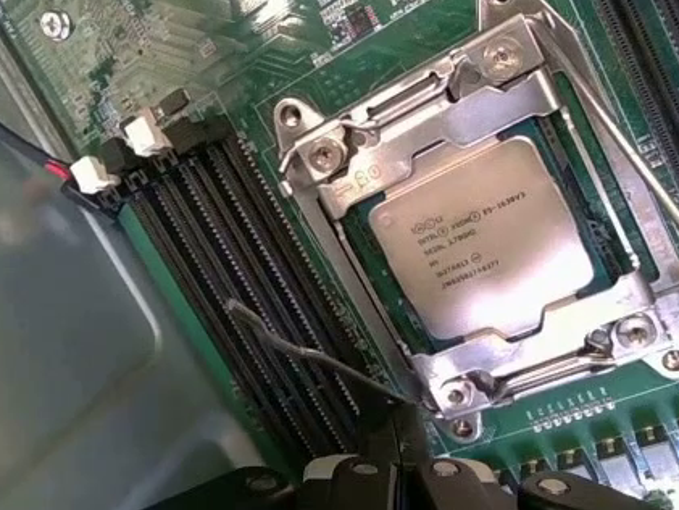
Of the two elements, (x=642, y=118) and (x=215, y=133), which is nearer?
(x=642, y=118)

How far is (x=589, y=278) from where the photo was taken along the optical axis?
0.475 ft

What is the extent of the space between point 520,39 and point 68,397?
0.13 metres

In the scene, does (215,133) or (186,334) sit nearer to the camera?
(215,133)

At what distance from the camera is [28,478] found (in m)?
0.13

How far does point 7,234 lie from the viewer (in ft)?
0.50

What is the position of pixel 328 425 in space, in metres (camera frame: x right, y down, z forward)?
(-0.003, 0.050, 0.186)

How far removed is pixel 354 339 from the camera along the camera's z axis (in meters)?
0.18

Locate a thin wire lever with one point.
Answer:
(305, 354)

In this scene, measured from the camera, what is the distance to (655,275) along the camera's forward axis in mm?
146

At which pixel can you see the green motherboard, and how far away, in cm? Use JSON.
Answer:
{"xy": [308, 8], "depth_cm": 15.1}

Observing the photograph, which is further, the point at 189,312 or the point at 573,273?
the point at 189,312

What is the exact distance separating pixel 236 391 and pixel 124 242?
0.06m

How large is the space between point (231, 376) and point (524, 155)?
106 millimetres

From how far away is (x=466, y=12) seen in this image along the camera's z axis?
0.14 meters

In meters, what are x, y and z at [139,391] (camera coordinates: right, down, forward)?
(-0.054, 0.037, 0.170)

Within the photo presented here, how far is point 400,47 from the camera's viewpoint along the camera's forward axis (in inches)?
5.83

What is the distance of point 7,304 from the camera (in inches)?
5.72

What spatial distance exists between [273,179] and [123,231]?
0.162 ft

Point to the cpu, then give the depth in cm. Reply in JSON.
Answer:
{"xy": [481, 233], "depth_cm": 14.8}
